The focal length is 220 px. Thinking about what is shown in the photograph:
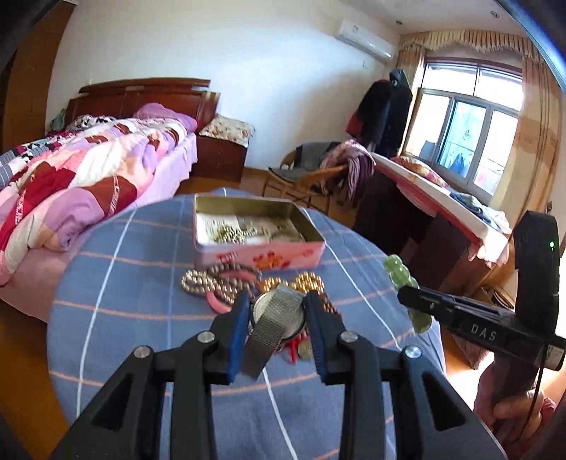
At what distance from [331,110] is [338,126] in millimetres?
230

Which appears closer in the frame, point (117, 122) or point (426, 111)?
point (117, 122)

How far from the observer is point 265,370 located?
187mm

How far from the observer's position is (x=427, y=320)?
146 mm

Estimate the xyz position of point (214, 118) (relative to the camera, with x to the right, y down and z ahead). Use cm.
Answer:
(-63.9, -127.4, 192.8)

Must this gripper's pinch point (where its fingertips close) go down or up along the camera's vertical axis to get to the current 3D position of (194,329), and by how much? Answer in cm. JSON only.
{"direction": "down", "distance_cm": 5.9}

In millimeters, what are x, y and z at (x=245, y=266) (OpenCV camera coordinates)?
(-41, 34, 286)

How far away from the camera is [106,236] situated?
0.257 metres

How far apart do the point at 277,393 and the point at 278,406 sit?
0.015m

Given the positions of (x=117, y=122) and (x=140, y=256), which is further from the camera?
(x=117, y=122)

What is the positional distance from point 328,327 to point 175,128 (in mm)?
1757

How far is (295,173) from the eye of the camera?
1481 mm

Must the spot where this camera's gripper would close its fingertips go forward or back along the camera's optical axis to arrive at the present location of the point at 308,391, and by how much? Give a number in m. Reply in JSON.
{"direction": "forward", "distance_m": 0.043}

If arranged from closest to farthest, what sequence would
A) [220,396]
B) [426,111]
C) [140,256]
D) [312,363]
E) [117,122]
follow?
1. [220,396]
2. [312,363]
3. [140,256]
4. [117,122]
5. [426,111]

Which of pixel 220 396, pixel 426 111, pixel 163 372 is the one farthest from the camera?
pixel 426 111

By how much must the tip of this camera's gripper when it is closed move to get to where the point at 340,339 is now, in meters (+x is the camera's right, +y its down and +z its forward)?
(0.024, 0.002, -0.058)

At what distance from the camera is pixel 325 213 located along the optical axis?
4.865ft

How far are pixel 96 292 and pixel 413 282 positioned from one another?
1.126 feet

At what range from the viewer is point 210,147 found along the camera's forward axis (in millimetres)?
1927

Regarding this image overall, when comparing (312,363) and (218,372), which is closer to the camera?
(218,372)

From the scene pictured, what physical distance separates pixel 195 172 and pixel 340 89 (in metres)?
2.000

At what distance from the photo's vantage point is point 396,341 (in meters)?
0.241

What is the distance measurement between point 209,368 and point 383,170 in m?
1.716

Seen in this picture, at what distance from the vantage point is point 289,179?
4.457ft

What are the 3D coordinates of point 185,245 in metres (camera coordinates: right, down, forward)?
(-0.141, 0.007, 0.315)

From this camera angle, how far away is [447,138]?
166.3 centimetres

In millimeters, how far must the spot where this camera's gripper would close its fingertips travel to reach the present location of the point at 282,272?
192
